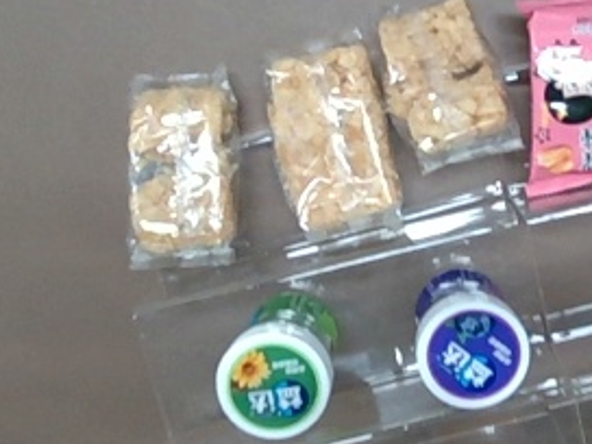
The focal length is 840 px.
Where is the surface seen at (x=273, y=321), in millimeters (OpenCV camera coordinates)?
(-10, 49, 426)

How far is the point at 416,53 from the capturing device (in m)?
0.512

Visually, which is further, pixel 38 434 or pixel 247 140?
pixel 38 434

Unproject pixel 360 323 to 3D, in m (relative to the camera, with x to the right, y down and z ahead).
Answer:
(0.045, 0.068, 0.571)

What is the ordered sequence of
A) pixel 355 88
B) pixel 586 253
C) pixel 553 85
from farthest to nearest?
pixel 586 253 > pixel 355 88 > pixel 553 85

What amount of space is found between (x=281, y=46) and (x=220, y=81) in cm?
4.8

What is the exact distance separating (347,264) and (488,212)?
100 millimetres

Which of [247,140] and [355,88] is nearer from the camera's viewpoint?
[355,88]

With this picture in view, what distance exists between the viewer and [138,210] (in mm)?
532

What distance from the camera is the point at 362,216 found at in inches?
20.19

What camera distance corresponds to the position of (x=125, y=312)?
594 millimetres

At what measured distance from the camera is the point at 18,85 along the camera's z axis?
58.1 cm

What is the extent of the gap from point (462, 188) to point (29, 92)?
293 millimetres

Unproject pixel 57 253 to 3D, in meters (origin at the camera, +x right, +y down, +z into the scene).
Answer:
(-0.158, 0.021, 0.594)

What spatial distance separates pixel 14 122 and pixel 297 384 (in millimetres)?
294

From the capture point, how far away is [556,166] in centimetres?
48.4

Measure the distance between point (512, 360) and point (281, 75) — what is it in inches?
9.08

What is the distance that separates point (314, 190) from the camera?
52.0 centimetres

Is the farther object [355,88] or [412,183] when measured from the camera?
[412,183]

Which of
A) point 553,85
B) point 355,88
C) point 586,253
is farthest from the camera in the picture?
point 586,253

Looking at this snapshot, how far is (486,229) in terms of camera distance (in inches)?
21.33

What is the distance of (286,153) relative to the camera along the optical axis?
0.527 metres

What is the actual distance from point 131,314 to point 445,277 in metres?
0.235
